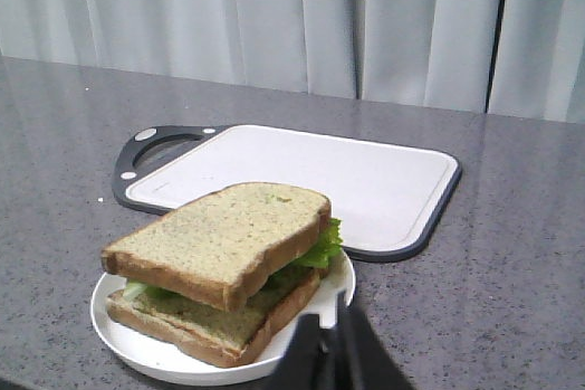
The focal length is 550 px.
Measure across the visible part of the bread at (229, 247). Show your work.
Physical size ≈ 13.7 cm
Opposite edges: (155, 285), (327, 199)
Apparent size = √((327 - 155)² + (285 - 199)²) = 192 px
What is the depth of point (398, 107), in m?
0.817
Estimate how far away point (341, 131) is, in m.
0.731
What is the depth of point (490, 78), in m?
0.779
